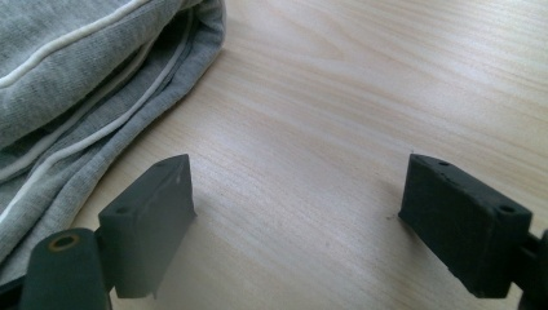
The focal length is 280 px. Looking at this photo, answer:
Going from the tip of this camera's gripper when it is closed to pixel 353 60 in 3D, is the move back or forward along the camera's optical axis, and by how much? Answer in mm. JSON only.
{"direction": "forward", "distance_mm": 30}

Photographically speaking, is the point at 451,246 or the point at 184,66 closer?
the point at 451,246

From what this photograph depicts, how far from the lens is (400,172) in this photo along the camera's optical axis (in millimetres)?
112

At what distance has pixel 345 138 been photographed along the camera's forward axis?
0.394ft

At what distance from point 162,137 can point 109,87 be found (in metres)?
0.030

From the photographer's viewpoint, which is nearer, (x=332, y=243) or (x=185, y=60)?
(x=332, y=243)

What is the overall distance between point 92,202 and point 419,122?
0.457 feet

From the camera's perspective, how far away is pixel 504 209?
0.198 feet

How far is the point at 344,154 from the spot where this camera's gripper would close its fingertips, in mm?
22

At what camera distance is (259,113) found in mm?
127

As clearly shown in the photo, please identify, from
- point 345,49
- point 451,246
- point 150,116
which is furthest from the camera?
point 345,49

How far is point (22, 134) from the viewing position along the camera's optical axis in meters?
0.092

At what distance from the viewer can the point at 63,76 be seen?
3.57 inches

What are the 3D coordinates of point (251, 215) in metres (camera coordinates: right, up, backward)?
(-0.008, -0.023, -0.105)

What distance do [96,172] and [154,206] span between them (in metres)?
0.059

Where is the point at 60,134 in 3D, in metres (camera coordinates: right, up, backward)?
(-0.084, 0.008, -0.109)

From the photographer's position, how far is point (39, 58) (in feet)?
0.289

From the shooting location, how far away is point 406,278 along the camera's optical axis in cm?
9.4

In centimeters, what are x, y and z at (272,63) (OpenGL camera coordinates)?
(-0.1, 4.5, -14.1)

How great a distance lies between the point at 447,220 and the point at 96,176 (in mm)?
120

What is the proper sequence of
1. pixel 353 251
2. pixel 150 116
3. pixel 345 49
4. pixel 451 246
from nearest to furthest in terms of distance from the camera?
pixel 451 246
pixel 353 251
pixel 150 116
pixel 345 49

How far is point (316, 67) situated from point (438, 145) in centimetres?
6.6

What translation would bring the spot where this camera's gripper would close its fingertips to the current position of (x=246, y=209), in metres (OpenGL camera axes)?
(-0.019, -0.014, 0.007)

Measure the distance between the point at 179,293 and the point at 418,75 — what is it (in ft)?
0.459

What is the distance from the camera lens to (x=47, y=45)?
0.292 feet

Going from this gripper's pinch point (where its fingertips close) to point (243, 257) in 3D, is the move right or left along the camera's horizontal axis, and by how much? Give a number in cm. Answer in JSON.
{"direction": "left", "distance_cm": 1.9}

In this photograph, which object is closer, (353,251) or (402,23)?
(353,251)
